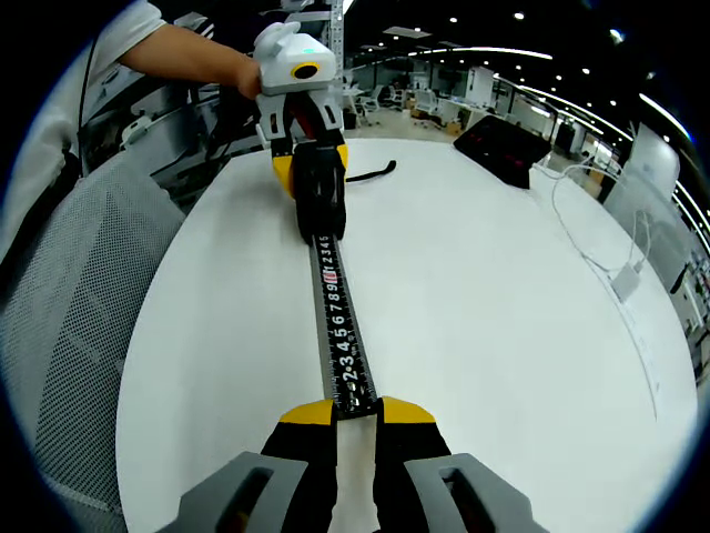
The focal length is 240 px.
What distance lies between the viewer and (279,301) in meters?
0.18

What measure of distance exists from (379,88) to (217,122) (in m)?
4.99

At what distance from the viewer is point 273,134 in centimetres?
20.3

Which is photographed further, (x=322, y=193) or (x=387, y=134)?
(x=387, y=134)

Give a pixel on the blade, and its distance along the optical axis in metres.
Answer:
(338, 334), 0.144 metres

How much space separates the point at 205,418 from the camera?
11.1cm

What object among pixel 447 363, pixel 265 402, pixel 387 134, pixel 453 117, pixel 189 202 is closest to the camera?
pixel 265 402

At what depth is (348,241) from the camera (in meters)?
0.23

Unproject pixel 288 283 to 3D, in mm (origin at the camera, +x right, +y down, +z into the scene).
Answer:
(-58, 1, 189)

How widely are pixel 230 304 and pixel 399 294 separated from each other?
5.47 inches

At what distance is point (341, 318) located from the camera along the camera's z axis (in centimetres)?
15.4

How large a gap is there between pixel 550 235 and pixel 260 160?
537 mm

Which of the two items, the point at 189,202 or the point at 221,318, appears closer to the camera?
the point at 221,318

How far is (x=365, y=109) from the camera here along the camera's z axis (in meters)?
3.95

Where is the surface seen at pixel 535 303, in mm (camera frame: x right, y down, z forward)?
(169, 21, 179)

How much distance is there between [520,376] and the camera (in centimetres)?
13.5

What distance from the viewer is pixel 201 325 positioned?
157 mm

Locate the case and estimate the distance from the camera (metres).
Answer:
[318,189], 0.193 metres

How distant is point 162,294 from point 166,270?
39 mm
